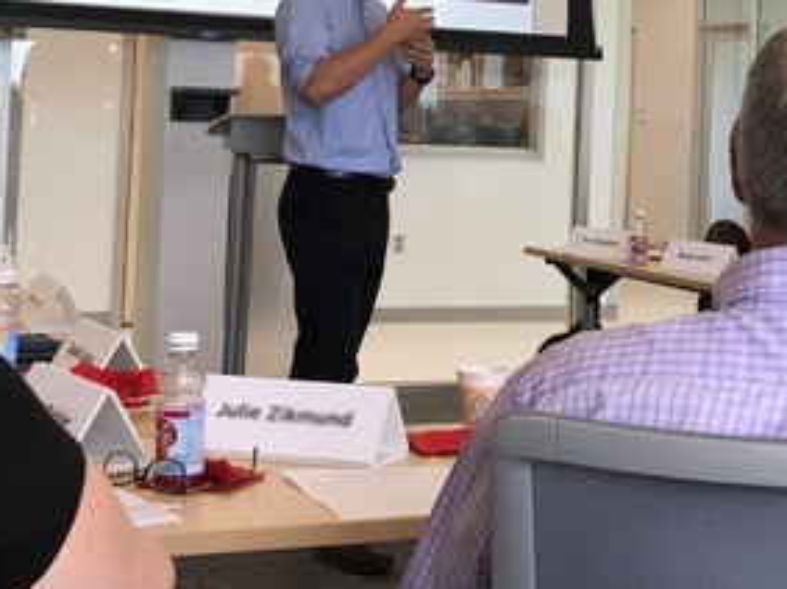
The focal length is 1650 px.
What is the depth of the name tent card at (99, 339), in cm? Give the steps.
Opposite edges: (56, 356), (140, 358)
Physical size ≈ 12.1 cm
Apparent size = √((140 − 56)² + (358 − 356)²) = 84 px
Depth = focal length × physical size / apparent size = 1650 × 12.1 / 84 = 237.7 cm
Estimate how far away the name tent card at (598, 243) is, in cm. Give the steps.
Opposite edges: (567, 241), (629, 247)
Physical size ≈ 21.5 cm
Apparent size = √((629 − 567)² + (247 − 241)²) = 62 px
Depth = focal length × physical size / apparent size = 1650 × 21.5 / 62 = 572.2 cm
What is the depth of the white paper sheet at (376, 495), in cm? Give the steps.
Opposite edges: (284, 476), (449, 467)
Physical size ≈ 19.2 cm
Apparent size = √((449 − 284)² + (476 − 467)²) = 165 px
Depth = focal length × physical size / apparent size = 1650 × 19.2 / 165 = 192.0 cm
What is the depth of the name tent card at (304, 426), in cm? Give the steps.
Opposite edges: (203, 417), (404, 427)
Physical size ≈ 25.6 cm
Apparent size = √((404 − 203)² + (427 − 417)²) = 201 px
Depth = focal length × physical size / apparent size = 1650 × 25.6 / 201 = 210.1 cm
